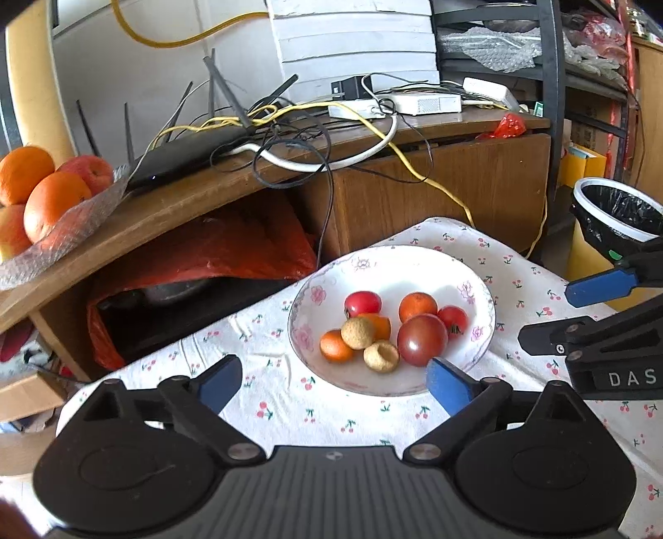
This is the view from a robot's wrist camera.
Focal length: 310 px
Input: How far apart, point to point, are the small round tan fruit at 381,356 and the red tomato at 360,302? No need to be exact.
Output: 6 cm
Input: From this photo, how wide is the small round tan fruit at 381,356? No need to be exact.
Output: 3 cm
